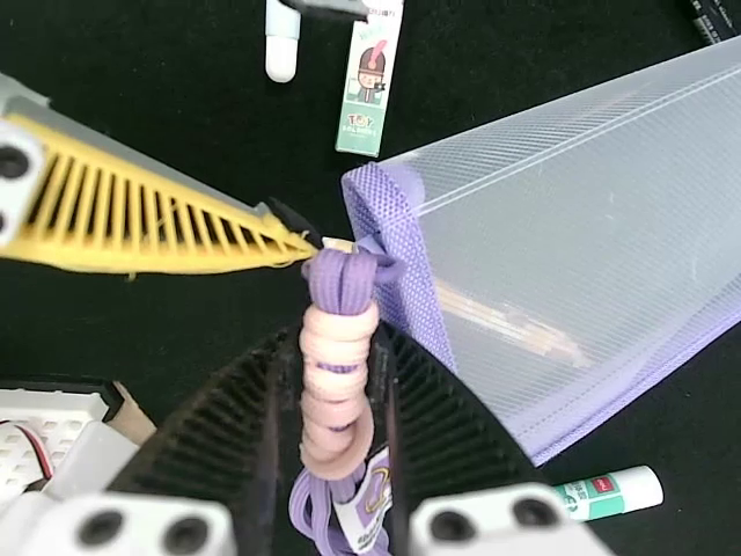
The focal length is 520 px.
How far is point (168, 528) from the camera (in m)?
0.074
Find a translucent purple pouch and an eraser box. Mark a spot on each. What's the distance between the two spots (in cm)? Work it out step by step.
Translucent purple pouch: pixel (556, 233), depth ≈ 24.0 cm
Eraser box: pixel (372, 81), depth ≈ 19.8 cm
Offset across the image ≈ 10.0 cm
Depth offset = 24.0 − 19.8 = 4.2 cm
Distance = √(offset across the image² + depth offset²) = √(10.0² + 4.2²) = 10.8 cm
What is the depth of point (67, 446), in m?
0.226
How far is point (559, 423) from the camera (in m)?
0.271
